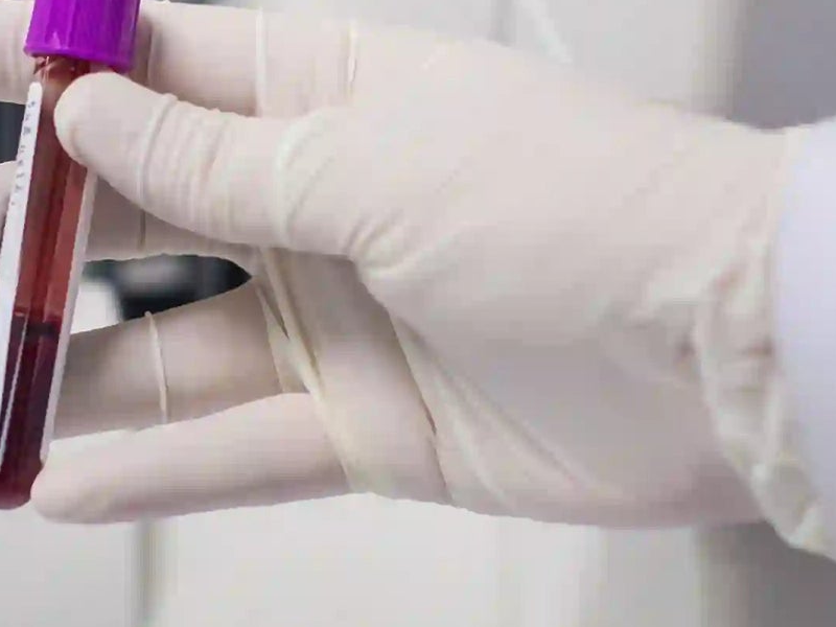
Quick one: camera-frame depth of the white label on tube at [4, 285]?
Roughly 40.7 centimeters from the viewpoint.
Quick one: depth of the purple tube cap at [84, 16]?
Roughly 41.5 centimeters from the viewpoint.
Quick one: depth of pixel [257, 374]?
Roughly 44.2 centimeters from the viewpoint.
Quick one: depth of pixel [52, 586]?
Roughly 48.2 centimeters from the viewpoint.
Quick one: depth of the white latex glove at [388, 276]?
Roughly 40.7 centimeters from the viewpoint.
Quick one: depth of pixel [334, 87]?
Roughly 43.4 centimeters from the viewpoint.
